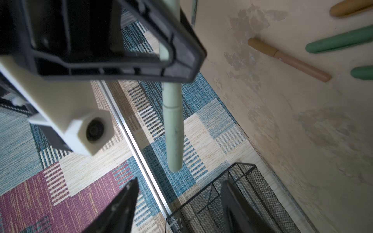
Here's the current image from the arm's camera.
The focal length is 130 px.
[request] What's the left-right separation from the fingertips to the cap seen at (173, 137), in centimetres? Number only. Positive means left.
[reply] 0.3
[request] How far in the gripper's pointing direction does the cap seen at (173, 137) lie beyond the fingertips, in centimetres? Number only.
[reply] 1.0
